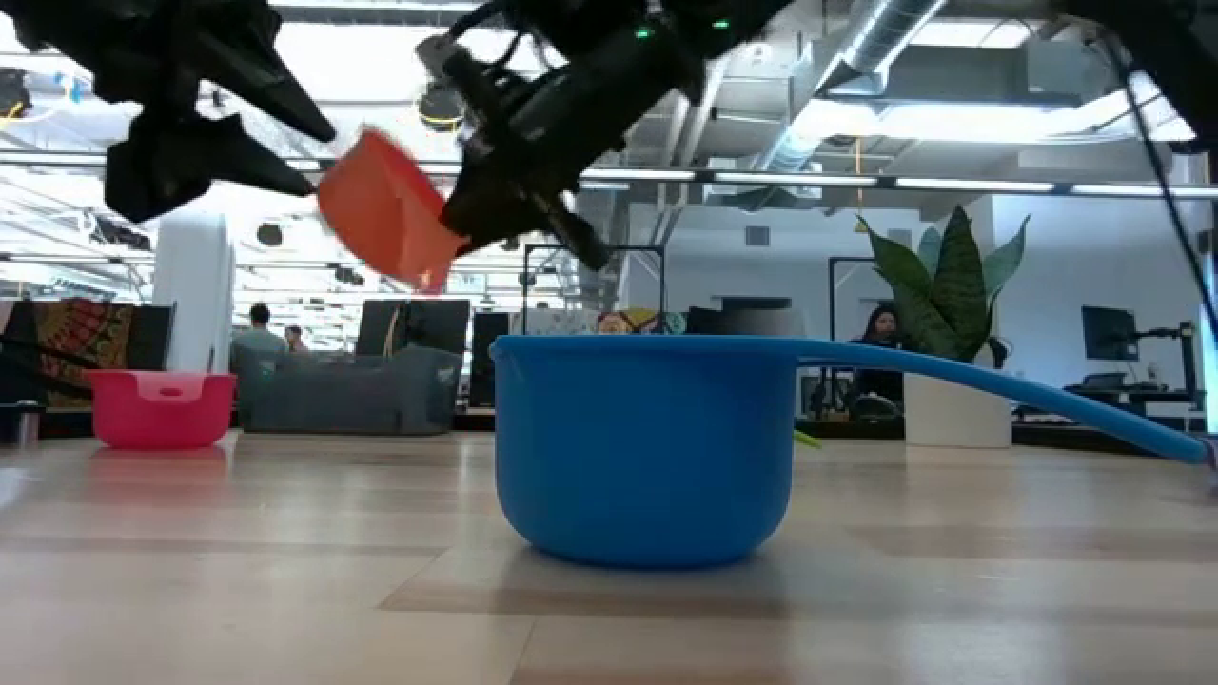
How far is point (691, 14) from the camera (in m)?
0.386
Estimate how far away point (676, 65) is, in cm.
40.2
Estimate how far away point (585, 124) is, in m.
0.386
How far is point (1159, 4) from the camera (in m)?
0.373
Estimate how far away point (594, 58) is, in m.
0.387
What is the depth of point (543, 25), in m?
0.405
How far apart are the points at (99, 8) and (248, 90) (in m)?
0.068
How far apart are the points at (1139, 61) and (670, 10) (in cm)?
30.6
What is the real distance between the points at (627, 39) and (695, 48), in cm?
4.8
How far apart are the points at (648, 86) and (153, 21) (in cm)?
26.3
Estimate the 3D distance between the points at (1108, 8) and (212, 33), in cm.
52.3
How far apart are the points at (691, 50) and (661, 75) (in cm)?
2.6
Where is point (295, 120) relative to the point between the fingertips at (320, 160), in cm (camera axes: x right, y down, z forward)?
-0.3, -1.4, -2.2
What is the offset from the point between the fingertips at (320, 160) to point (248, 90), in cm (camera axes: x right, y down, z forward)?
-1.9, -2.5, -3.5
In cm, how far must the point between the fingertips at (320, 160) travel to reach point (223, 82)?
5.5
